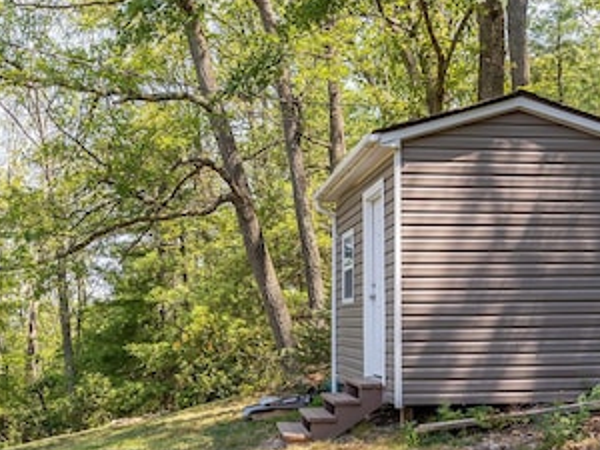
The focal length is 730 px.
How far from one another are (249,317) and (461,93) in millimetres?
6562

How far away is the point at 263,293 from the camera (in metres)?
12.8

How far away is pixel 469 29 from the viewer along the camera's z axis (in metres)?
12.9

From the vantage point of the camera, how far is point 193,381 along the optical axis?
15261mm

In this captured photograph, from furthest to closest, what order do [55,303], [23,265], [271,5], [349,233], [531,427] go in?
[55,303] → [271,5] → [23,265] → [349,233] → [531,427]

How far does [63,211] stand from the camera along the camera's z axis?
11934mm

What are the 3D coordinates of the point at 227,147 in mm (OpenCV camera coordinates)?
(-1248, -1314, 12766)

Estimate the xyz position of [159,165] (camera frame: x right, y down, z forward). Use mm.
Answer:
(-2352, -980, 12433)

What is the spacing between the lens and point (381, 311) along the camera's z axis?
7.61 meters

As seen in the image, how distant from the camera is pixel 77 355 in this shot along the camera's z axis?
20.1 metres

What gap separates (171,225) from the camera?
1620cm

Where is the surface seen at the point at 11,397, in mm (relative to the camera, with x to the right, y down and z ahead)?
(-7285, 4350, 18310)

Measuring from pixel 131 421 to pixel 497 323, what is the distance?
8835mm

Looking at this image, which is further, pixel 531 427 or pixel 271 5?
pixel 271 5

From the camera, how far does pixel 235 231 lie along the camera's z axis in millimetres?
17189

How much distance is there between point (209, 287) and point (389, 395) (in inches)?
375

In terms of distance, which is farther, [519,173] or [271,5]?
[271,5]

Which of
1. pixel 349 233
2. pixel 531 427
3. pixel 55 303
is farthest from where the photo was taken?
pixel 55 303

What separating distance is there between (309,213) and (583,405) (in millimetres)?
8001

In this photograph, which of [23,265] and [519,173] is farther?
[23,265]

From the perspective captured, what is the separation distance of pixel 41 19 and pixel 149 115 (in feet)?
8.41

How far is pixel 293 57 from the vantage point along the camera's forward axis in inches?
460

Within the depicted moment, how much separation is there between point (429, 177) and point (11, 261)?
279 inches
